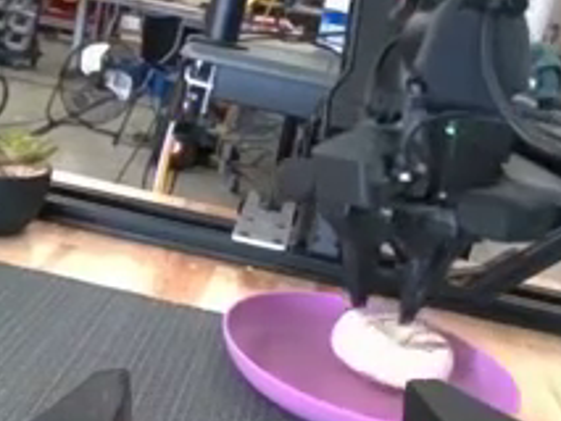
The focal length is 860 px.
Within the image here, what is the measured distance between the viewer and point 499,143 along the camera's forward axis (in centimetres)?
52.5

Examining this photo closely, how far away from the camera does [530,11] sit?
0.513 m

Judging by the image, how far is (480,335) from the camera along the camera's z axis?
74.9 centimetres

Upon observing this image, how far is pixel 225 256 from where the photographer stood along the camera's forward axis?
792 mm

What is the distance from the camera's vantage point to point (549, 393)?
65.0cm

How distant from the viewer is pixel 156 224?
0.796 meters

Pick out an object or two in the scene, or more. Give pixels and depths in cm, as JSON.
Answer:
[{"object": "white donut", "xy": [391, 340], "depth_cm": 61.7}]

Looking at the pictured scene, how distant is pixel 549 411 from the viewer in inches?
24.29

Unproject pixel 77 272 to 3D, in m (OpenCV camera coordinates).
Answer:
(-0.164, 0.050, 0.672)

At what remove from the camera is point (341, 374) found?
60.5 centimetres
